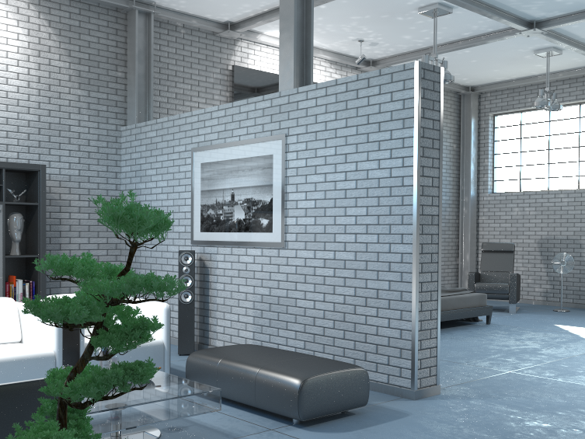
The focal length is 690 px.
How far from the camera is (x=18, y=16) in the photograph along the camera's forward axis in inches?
301

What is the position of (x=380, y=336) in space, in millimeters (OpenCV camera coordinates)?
(682, 911, 5310)

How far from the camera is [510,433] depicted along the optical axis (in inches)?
166

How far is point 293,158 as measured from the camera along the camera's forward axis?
6.10 m

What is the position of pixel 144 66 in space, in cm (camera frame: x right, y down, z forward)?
(-179, -185, 843)

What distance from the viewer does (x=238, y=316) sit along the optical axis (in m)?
6.64

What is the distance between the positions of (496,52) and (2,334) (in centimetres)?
827

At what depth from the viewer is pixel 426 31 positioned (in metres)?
9.52

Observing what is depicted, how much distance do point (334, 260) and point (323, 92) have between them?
4.65 ft

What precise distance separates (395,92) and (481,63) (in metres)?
6.60

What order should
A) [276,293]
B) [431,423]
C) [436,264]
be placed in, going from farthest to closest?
[276,293] > [436,264] > [431,423]

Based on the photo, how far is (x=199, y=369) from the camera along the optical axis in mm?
5023

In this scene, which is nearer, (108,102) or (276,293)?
(276,293)

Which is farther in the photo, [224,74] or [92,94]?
[224,74]

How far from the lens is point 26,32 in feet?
25.3

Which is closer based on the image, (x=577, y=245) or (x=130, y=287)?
(x=130, y=287)

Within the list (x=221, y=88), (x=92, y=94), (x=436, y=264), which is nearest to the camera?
(x=436, y=264)

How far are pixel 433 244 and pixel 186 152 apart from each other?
3.19 meters

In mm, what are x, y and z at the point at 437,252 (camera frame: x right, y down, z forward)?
(1101, 249, 5239)

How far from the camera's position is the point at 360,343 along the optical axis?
546cm

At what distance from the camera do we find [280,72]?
6.30m

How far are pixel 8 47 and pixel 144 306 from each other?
3669 mm

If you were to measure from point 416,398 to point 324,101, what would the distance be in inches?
99.6
